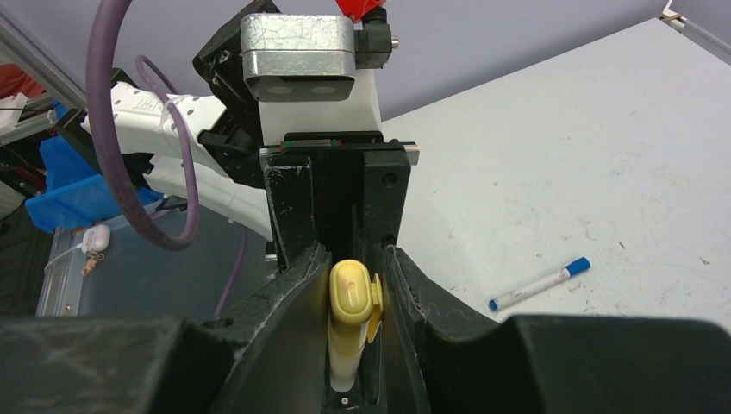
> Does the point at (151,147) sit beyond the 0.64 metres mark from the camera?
no
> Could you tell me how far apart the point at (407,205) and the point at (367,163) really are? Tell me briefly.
I'd say 0.462 metres.
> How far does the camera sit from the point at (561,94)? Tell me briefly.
Its depth is about 0.680 metres.
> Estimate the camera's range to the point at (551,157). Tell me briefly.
The point at (551,157) sits about 0.615 metres away.
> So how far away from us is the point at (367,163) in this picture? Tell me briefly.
It's about 0.170 metres away.
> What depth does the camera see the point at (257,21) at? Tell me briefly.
Maybe 0.132 metres.
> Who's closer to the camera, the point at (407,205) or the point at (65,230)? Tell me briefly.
The point at (407,205) is closest.
